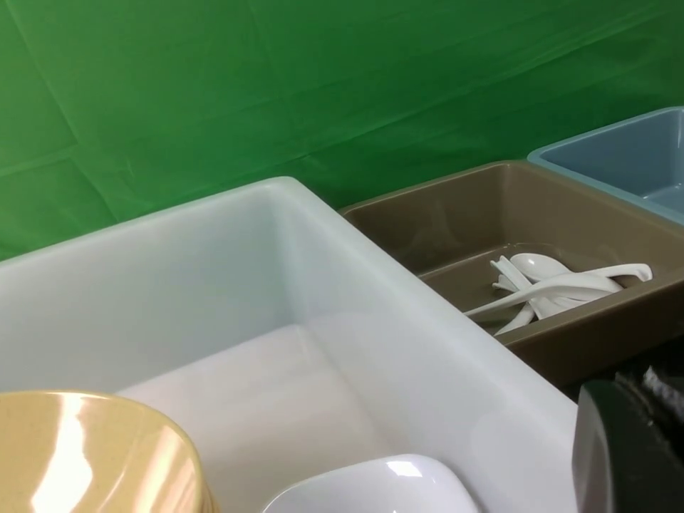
Between the surface at 231,487 and the surface at 303,158, the one lying at greater depth is the surface at 303,158.
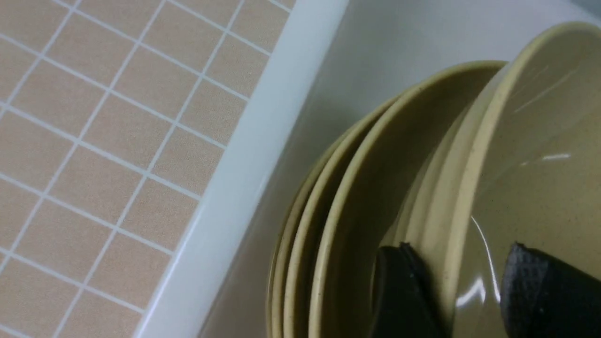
Between the surface at 250,265 and the surface at 417,261, the one lying at greater depth is the surface at 250,265.
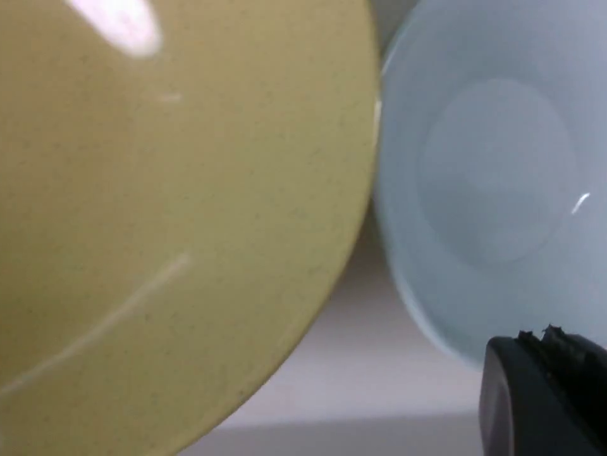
Between the surface at 301,234 and the surface at 212,177, the one lying at greater depth is the surface at 212,177.
